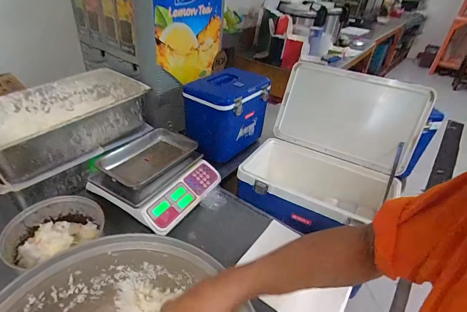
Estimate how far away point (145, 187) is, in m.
0.927
